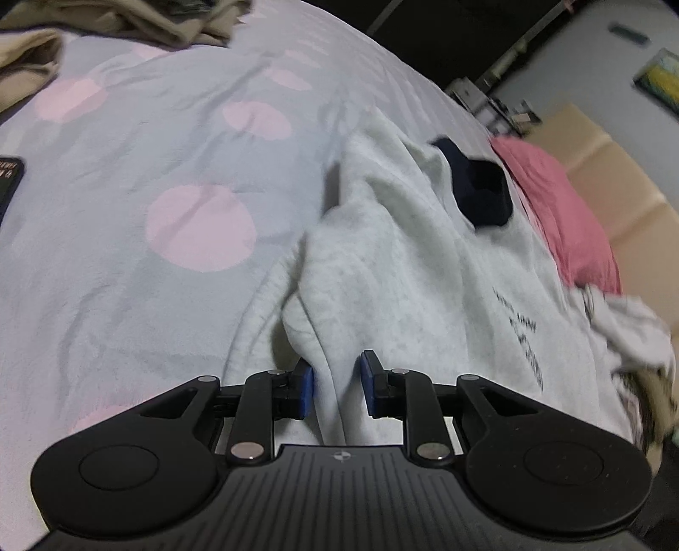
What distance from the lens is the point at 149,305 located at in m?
0.14

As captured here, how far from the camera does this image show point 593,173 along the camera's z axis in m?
0.99

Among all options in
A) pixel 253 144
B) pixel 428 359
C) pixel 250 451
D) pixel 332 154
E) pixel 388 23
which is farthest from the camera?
pixel 388 23

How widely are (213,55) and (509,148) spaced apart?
1.10m

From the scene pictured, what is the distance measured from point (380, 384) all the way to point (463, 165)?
36.4cm

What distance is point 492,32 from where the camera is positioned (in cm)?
148.3

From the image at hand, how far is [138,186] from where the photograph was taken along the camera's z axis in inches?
6.59

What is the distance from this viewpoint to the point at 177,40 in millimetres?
255

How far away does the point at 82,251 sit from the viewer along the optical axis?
129 millimetres

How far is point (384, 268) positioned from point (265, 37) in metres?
0.51

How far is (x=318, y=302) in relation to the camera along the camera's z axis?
0.15 metres

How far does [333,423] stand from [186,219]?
0.484 feet

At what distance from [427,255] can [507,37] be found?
2398 mm

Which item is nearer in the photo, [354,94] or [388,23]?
[354,94]

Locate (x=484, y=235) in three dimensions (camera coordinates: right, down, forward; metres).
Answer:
(0.197, -0.064, 0.402)

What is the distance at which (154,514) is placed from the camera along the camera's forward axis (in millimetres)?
37

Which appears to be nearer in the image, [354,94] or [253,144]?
[253,144]

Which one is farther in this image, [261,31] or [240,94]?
[261,31]

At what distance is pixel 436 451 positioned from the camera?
0.06m

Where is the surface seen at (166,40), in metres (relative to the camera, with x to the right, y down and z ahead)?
(-0.210, -0.289, 0.250)

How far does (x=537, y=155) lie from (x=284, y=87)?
1038 millimetres

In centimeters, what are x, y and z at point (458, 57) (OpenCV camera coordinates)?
(82.5, -157.5, 169.1)

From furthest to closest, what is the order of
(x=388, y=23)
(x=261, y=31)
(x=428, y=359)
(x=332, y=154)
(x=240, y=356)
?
(x=388, y=23) > (x=261, y=31) > (x=332, y=154) > (x=428, y=359) > (x=240, y=356)
